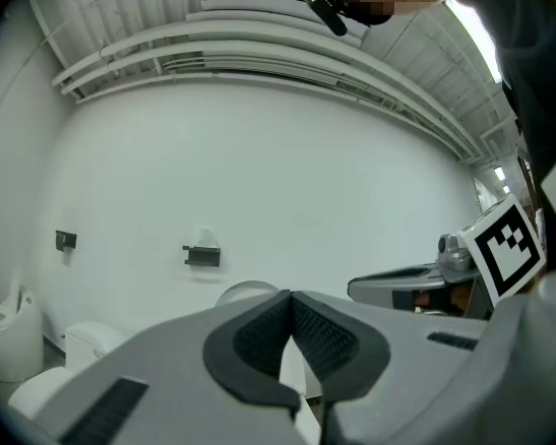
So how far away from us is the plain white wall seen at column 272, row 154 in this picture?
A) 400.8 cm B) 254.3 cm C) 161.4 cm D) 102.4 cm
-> D)
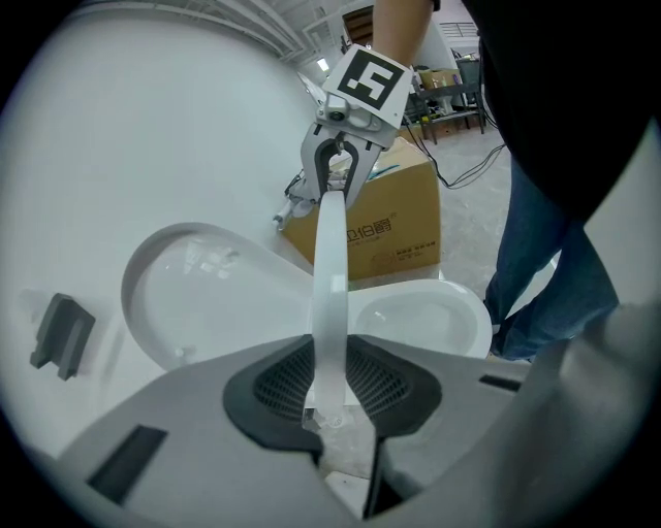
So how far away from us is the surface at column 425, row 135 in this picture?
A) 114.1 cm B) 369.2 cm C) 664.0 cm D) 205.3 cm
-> D)
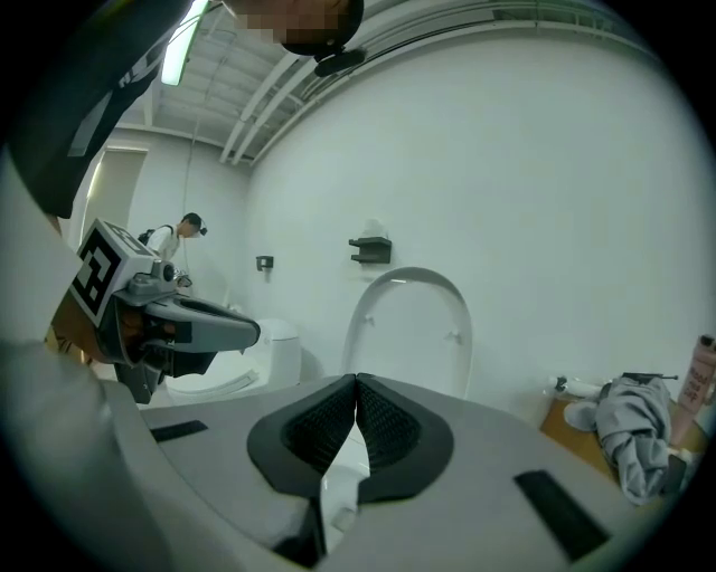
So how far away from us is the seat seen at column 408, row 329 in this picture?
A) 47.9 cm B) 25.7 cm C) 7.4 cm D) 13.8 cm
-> A)
